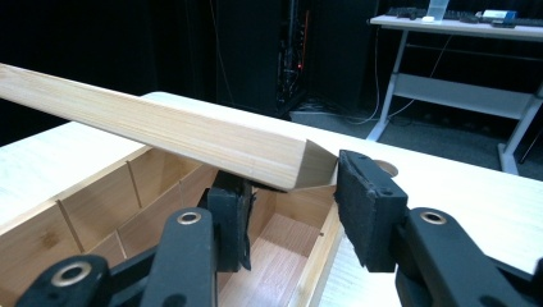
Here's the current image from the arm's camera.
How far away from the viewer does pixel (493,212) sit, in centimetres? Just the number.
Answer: 35.4
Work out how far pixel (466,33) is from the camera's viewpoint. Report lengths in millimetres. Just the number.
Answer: 1277
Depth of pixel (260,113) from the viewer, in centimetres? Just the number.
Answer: 190.0
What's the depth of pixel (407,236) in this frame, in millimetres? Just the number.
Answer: 67
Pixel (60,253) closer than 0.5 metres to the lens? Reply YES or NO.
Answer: YES
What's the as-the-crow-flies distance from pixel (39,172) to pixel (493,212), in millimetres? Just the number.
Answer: 612
